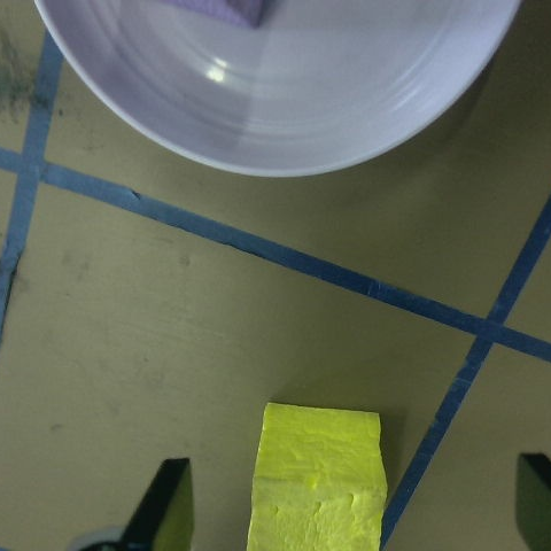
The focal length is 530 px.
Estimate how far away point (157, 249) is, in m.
0.263
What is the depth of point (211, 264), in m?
0.265
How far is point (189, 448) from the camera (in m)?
0.297
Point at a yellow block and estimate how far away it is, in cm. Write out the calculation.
Pixel: (319, 490)
Opposite edges: (253, 476), (386, 488)
Size in pixels = √((386 - 253)² + (488 - 476)²) = 134 px
Real size ≈ 5.8 cm
Distance = focal length · real size / size in pixels = 530 · 5.8 / 134 = 22.9 cm
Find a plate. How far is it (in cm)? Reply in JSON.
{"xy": [317, 91], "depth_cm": 23.6}
